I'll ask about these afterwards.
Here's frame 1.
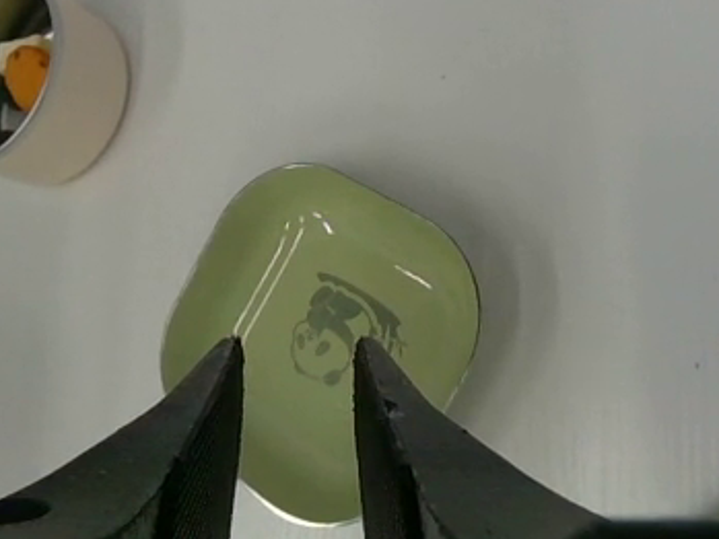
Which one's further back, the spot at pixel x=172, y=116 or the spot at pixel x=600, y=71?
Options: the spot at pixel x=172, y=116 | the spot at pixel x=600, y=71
the spot at pixel x=172, y=116
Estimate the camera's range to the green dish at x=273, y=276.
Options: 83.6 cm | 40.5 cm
40.5 cm
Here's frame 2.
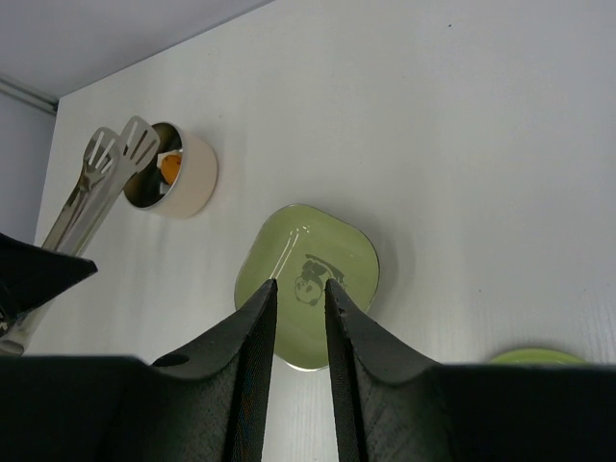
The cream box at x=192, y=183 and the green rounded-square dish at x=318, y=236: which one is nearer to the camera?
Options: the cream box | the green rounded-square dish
the green rounded-square dish
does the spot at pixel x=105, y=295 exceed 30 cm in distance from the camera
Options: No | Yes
Yes
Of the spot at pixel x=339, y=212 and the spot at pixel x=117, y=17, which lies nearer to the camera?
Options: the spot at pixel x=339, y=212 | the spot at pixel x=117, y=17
the spot at pixel x=339, y=212
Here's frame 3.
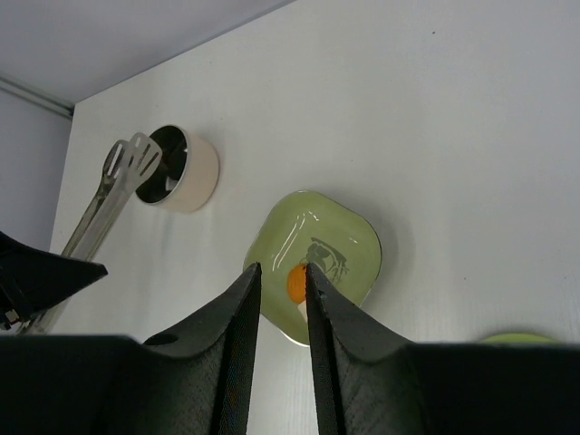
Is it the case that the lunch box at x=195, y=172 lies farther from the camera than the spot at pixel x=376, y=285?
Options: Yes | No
Yes
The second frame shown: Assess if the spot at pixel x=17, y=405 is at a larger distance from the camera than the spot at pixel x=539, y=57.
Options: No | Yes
No
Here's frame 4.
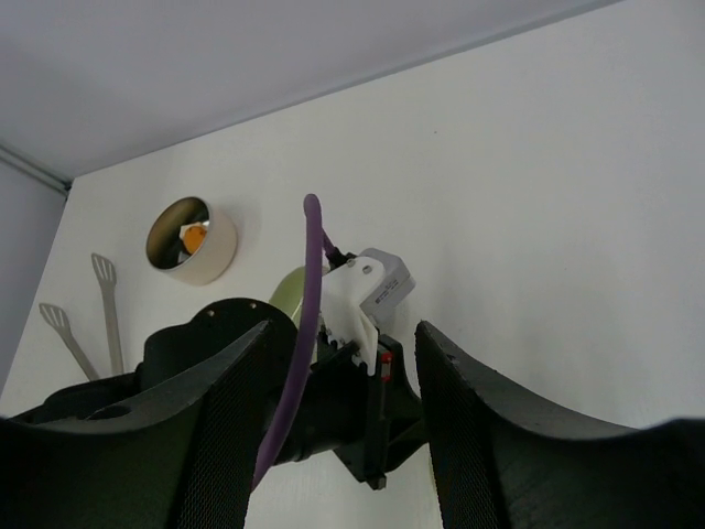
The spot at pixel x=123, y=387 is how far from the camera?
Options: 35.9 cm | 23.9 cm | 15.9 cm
23.9 cm
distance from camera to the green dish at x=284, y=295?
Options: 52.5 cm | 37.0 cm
52.5 cm
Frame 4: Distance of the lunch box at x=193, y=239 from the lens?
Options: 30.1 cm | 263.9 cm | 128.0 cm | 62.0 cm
62.0 cm
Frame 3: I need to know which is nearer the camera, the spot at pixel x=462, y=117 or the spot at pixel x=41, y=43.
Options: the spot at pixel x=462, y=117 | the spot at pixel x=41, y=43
the spot at pixel x=462, y=117
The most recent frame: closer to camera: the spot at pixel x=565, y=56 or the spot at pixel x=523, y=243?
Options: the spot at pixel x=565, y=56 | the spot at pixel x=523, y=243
the spot at pixel x=523, y=243
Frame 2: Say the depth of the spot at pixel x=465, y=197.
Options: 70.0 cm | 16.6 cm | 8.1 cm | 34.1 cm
34.1 cm
